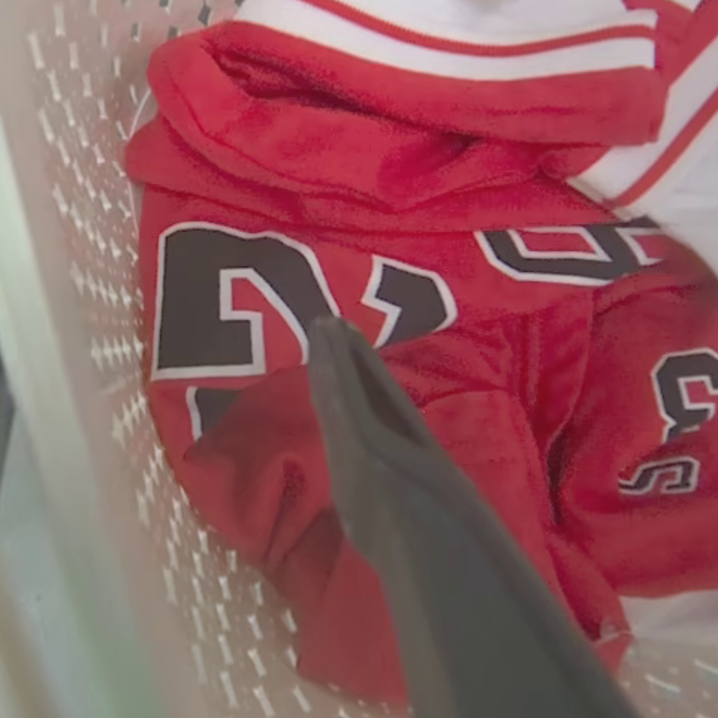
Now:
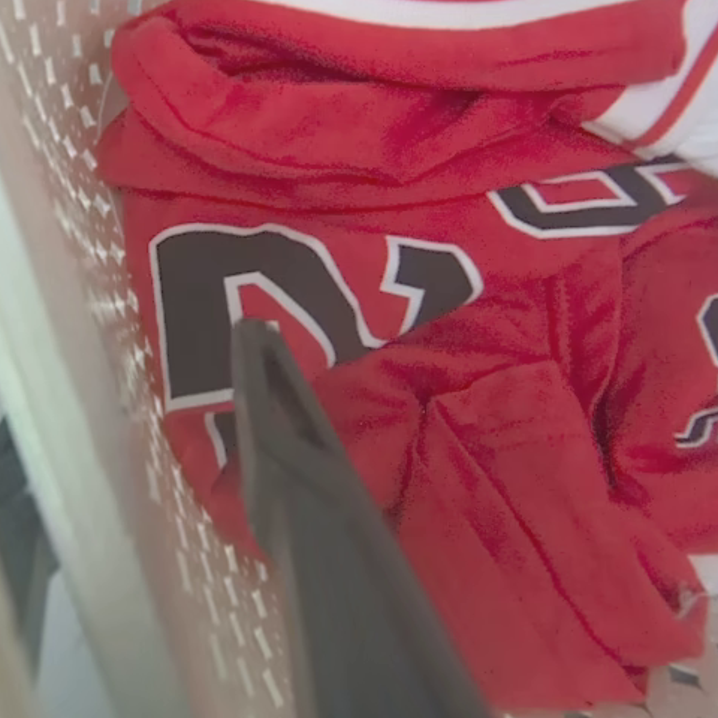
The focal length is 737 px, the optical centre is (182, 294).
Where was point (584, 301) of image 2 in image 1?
moved
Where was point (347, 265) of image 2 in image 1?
moved
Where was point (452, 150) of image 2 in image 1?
moved
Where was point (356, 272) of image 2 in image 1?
moved
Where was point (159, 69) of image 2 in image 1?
moved
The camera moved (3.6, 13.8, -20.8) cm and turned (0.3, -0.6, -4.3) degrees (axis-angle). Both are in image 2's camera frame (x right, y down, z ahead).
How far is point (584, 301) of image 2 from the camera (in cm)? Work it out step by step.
Same point in image 1: it moved, so can't triangulate
Estimated depth ≈ 19.8 cm
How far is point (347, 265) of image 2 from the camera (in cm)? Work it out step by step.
Same point in image 1: it moved, so can't triangulate
Estimated depth ≈ 19.9 cm
